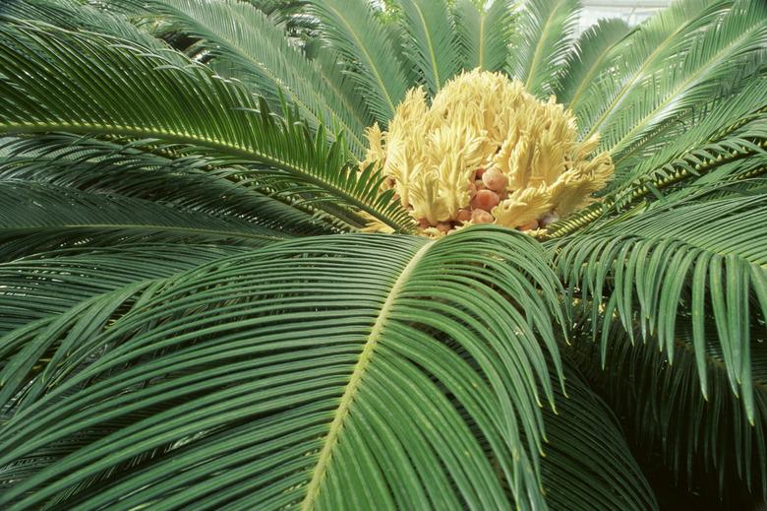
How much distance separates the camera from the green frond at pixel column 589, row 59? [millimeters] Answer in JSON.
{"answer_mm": 1392}
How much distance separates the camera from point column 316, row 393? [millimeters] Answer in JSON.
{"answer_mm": 543}
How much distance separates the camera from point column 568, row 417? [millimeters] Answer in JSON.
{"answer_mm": 717}
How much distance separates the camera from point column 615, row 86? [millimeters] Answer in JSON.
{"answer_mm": 1316}
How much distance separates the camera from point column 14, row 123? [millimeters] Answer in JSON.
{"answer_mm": 736}
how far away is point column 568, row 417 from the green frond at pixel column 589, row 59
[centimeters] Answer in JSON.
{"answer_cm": 89.5}
